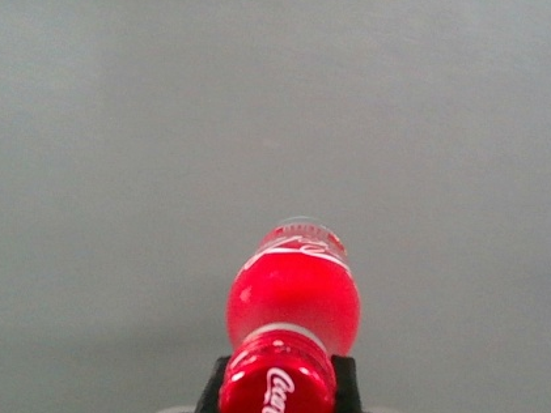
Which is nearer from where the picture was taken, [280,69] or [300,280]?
[300,280]

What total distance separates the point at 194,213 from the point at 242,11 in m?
0.229

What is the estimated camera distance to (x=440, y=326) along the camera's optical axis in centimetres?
57.1

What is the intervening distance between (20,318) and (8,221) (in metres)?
0.118

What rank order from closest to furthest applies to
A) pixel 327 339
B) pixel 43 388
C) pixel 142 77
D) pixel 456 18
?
pixel 327 339 → pixel 456 18 → pixel 142 77 → pixel 43 388

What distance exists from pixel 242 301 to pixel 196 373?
47.3cm

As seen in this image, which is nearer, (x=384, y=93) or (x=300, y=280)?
(x=300, y=280)

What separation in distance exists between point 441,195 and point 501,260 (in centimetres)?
10.3

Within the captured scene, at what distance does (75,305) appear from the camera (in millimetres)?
613

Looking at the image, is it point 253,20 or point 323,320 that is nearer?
point 323,320

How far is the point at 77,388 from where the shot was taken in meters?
0.627

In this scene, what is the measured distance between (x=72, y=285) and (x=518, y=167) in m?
0.530

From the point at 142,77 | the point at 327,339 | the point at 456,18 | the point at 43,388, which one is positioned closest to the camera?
the point at 327,339

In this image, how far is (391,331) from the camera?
0.578 metres

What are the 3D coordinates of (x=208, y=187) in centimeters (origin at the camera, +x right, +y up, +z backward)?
(-7.4, 2.1, -57.7)

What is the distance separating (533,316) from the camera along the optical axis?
55.8 cm

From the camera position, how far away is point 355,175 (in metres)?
0.558

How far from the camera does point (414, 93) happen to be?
539 millimetres

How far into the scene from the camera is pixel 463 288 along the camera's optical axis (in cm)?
56.2

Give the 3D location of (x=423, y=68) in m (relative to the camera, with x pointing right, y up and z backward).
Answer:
(0.160, 0.149, -0.535)

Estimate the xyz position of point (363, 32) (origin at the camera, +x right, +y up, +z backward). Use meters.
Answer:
(0.095, 0.188, -0.538)

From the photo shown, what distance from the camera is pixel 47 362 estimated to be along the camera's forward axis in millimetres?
627

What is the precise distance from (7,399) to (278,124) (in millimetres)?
475
